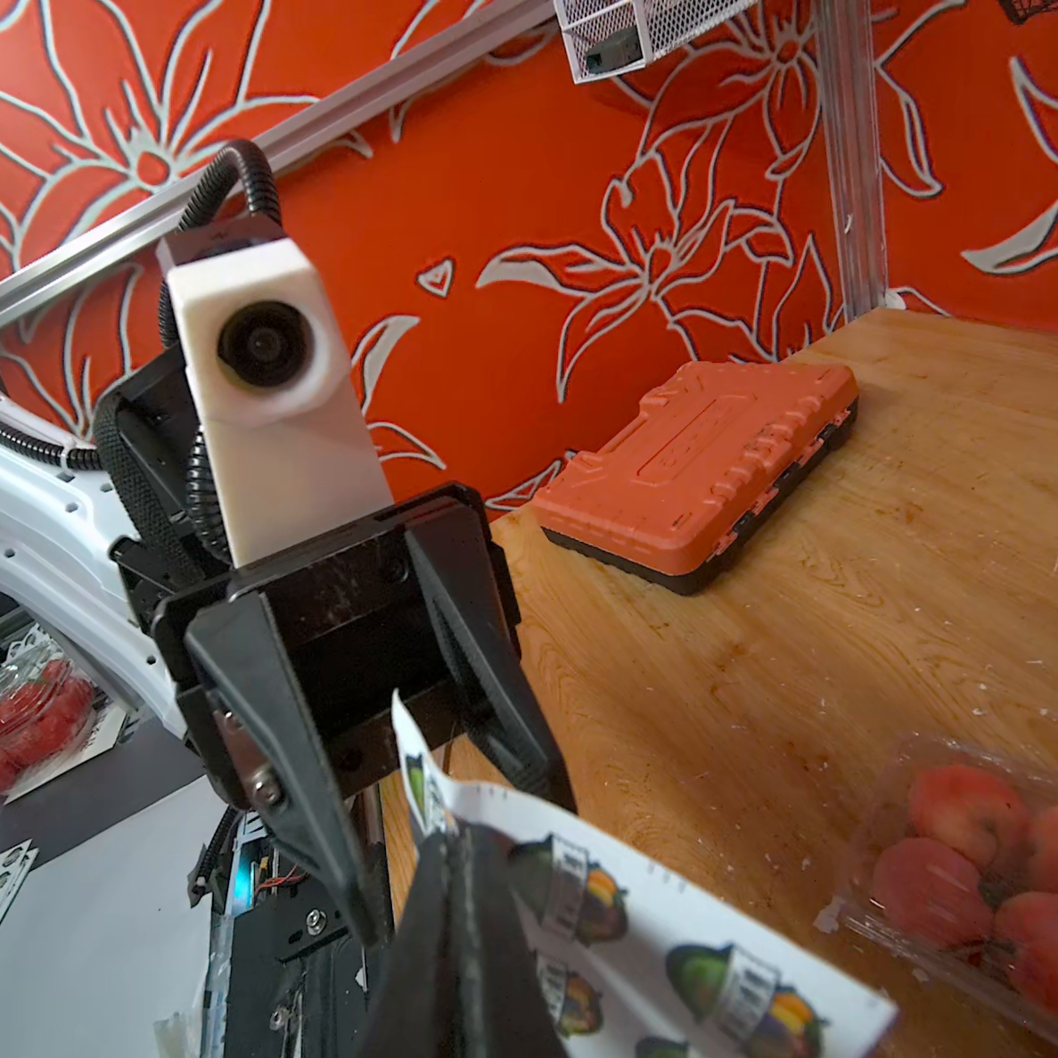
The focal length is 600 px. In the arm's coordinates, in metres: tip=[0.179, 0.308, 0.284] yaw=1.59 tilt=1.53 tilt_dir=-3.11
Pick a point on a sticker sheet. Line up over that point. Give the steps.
Sticker sheet: at (671, 986)
Spot straight below the gripper: below the image
Offset right in the image ≈ 0.024 m
Offset up in the image ≈ -0.008 m (as if seen from straight overhead; perspective puts the point's pixel above the landing spot)
Image right, in the arm's axes = (cos(yaw), sin(yaw)) = (cos(1.59), sin(1.59)) = (-0.019, 1.000)
Image up, in the arm's axes = (-sin(yaw), cos(yaw)) = (-1.000, -0.019)
Move = offset right × image right + offset up × image up = 0.024 × (-0.019, 1.000) + (-0.008) × (-1.000, -0.019) = (0.008, 0.024) m
New position = tip + move = (0.179, 0.308) + (0.008, 0.024) = (0.187, 0.332) m
Length of the move = √(0.008² + 0.024²) = 0.025 m
Lined up before the move (within 0.02 m)? 0.025 ≥ 0.02, so no
